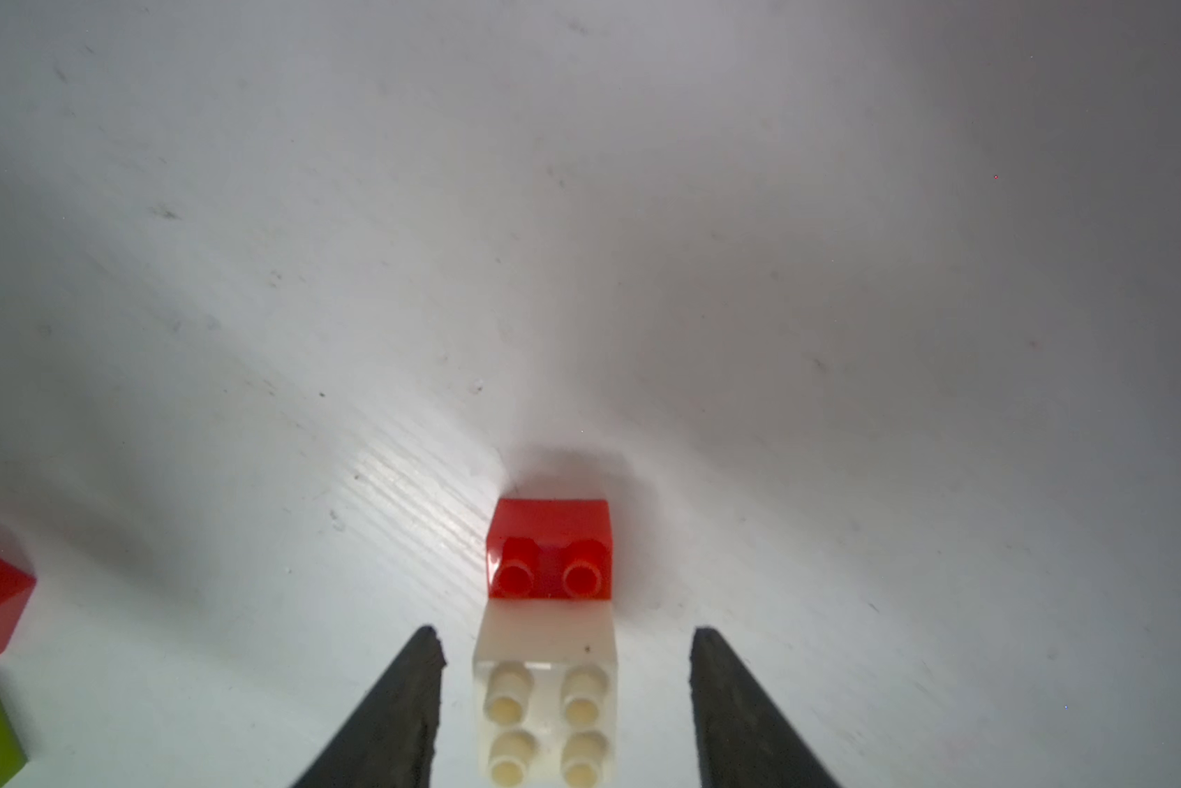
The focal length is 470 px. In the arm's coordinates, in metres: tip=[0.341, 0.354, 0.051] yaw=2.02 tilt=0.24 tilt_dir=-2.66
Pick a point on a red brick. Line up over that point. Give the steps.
Red brick: at (548, 546)
Where the gripper would land: (557, 636)
Offset right in the image ≈ -0.001 m
Offset up in the image ≈ 0.011 m
Image right, in the arm's axes = (cos(yaw), sin(yaw)) = (cos(2.02), sin(2.02)) = (-0.434, 0.901)
Image up, in the arm's axes = (-sin(yaw), cos(yaw)) = (-0.901, -0.434)
Move = offset right × image right + offset up × image up = -0.001 × (-0.434, 0.901) + 0.011 × (-0.901, -0.434) = (-0.009, -0.006) m
Goal = tip + move = (0.341, 0.354) + (-0.009, -0.006) = (0.332, 0.348) m
Distance to move = √((-0.009)² + (-0.006)²) = 0.011 m
Lined up to begin with (within 0.02 m)? 0.011 < 0.02, so yes
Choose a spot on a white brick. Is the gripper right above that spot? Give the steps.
White brick: at (544, 712)
Where the gripper would land: (557, 636)
Offset right in the image ≈ -0.002 m
Offset up in the image ≈ -0.017 m
Image right, in the arm's axes = (cos(yaw), sin(yaw)) = (cos(2.02), sin(2.02)) = (-0.434, 0.901)
Image up, in the arm's axes = (-sin(yaw), cos(yaw)) = (-0.901, -0.434)
Move = offset right × image right + offset up × image up = -0.002 × (-0.434, 0.901) + (-0.017) × (-0.901, -0.434) = (0.016, 0.006) m
Goal = tip + move = (0.341, 0.354) + (0.016, 0.006) = (0.357, 0.360) m
Distance to move = √(0.016² + 0.006²) = 0.017 m
Lined up (within 0.02 m)? 0.017 < 0.02, so yes
